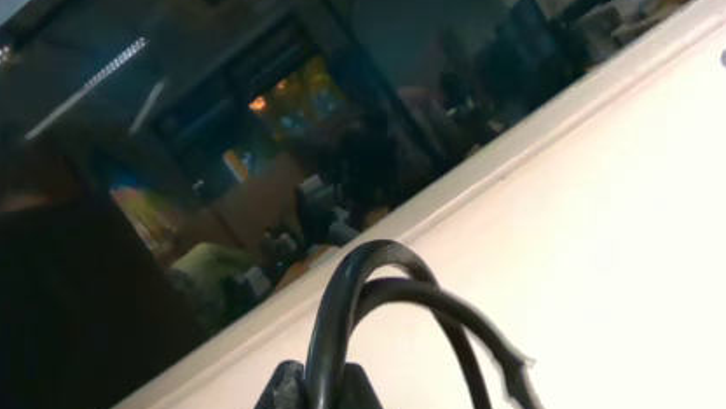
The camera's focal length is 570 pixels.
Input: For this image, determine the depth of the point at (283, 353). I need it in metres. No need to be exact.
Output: ~0.63 metres
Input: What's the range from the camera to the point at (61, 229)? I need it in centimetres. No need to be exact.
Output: ~75 centimetres
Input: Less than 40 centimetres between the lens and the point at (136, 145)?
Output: no
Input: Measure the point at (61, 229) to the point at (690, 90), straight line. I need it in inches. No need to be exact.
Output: ~30 inches
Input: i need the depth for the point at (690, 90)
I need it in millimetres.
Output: ~568 millimetres
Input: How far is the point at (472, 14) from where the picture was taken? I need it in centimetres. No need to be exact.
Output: ~63 centimetres
